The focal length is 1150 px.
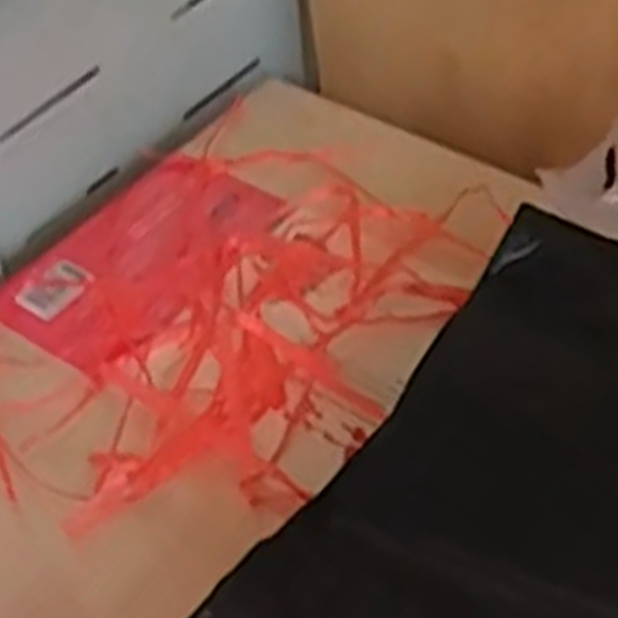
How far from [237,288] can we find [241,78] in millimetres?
258

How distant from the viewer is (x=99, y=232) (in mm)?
703

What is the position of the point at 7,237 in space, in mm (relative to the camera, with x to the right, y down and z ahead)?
(-195, -46, 747)

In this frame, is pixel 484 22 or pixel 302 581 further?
pixel 484 22

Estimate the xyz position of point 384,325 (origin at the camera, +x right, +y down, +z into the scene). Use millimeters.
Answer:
(41, 10, 636)

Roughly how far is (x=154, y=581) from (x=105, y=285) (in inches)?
7.78

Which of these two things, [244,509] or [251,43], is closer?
[244,509]

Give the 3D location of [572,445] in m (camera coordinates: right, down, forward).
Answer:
(0.109, 0.057, 0.478)

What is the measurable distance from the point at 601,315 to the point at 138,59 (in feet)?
1.27

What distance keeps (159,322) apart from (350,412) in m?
0.12

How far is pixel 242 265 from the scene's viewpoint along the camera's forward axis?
0.67 metres

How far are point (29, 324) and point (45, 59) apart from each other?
0.16 m

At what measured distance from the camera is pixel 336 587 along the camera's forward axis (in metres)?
0.45

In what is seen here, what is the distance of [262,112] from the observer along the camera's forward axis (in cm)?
80.5

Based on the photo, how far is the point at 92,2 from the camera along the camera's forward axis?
713mm

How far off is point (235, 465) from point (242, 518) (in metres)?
0.03

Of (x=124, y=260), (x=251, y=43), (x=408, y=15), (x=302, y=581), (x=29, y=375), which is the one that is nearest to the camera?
(x=302, y=581)

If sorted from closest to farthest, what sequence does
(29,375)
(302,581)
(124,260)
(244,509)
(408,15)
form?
(302,581) → (244,509) → (29,375) → (124,260) → (408,15)

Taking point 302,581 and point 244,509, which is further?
point 244,509

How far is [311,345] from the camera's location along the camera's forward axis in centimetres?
62.3

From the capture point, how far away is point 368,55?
2.701 feet

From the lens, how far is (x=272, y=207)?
709mm

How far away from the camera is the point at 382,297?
648 millimetres
